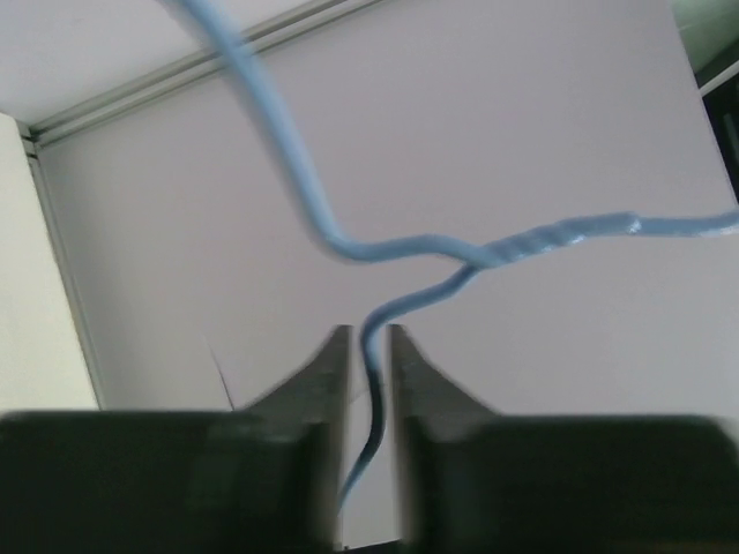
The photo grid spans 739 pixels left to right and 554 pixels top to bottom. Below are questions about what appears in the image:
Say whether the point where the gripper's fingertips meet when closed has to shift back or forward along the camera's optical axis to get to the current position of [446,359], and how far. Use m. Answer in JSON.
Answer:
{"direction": "forward", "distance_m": 0.509}

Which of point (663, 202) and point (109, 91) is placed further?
point (109, 91)

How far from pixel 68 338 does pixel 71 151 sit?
325 mm

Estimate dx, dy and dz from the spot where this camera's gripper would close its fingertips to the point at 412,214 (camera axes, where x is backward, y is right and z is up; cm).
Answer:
(-51.7, 6.0, 11.6)

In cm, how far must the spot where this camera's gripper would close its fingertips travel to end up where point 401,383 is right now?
5.5

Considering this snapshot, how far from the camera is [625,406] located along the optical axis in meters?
0.616

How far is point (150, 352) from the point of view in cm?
73.5

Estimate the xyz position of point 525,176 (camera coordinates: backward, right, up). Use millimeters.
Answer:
(-640, 217, 149)

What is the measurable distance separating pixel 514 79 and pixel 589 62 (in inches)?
4.07

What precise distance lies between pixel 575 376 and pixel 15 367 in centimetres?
74.6

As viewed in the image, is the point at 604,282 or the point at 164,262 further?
the point at 164,262

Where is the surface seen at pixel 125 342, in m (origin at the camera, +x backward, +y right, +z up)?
(-0.741, -0.411, -0.102)

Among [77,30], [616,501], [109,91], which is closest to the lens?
[616,501]

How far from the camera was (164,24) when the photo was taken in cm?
61.1

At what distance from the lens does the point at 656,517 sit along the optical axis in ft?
0.097

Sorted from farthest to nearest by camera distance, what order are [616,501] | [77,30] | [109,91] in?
[109,91]
[77,30]
[616,501]

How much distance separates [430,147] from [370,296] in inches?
9.32

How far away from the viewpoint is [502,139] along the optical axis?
0.645 m

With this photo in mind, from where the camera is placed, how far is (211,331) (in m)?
0.718

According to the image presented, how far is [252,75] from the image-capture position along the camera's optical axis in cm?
70.0

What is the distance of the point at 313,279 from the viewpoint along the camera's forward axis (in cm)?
69.1

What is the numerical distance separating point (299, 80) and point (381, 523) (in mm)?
685

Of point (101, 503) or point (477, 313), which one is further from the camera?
point (477, 313)

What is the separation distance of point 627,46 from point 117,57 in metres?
0.724

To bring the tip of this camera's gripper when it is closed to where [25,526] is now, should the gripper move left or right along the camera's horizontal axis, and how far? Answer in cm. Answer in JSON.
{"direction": "left", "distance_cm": 2.1}

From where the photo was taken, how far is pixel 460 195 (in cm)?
65.5

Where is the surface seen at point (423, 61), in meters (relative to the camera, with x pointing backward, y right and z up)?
(-0.664, 0.073, 0.324)
